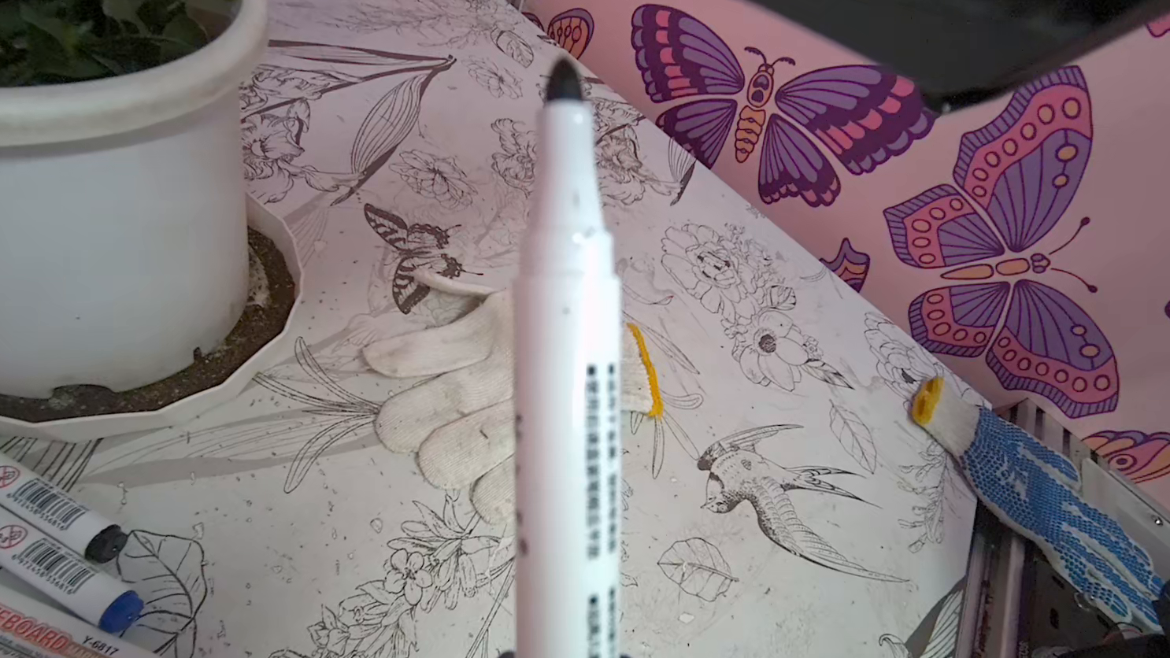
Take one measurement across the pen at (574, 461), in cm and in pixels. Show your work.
Physical size ~ 1.2 cm
Endpoints: (515, 461), (619, 461)
Size in the image = 619 - 515 = 104 px
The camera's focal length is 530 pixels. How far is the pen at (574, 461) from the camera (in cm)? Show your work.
Depth = focal length * physical size / size in the image = 530 * 1.2 / 104 = 6.1 cm
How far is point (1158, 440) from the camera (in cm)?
48.4
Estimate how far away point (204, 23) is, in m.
0.175
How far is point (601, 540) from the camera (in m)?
0.064
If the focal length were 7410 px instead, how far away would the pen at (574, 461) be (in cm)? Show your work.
Depth = focal length * physical size / size in the image = 7410 * 1.2 / 104 = 85.5 cm
